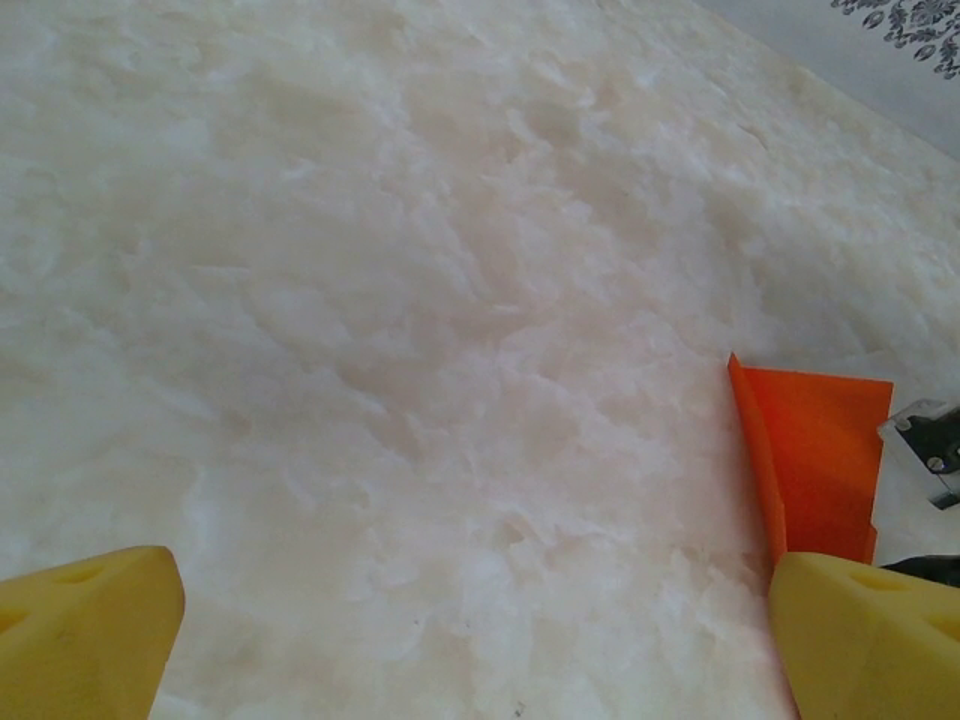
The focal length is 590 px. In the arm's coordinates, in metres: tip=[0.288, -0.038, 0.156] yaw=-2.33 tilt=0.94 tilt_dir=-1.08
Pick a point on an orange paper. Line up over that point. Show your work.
Orange paper: pixel (815, 446)
Spot straight below the gripper: (316, 604)
Error right in the image ≈ 0.246 m
Error up in the image ≈ 0.081 m
Image right, in the arm's axes = (cos(yaw), sin(yaw)) = (cos(-2.33), sin(-2.33)) = (-0.688, -0.725)
Image up, in the arm's axes = (-sin(yaw), cos(yaw)) = (0.725, -0.688)
Move = error right · image right + error up · image up = 0.246 · (-0.688, -0.725) + 0.081 · (0.725, -0.688) = (-0.111, -0.234) m
Target = tip + move = (0.288, -0.038) + (-0.111, -0.234) = (0.177, -0.272) m
Distance to move = √((-0.111)² + (-0.234)²) = 0.259 m
Lined up already (within 0.02 m)? 0.259 ≥ 0.02, so no
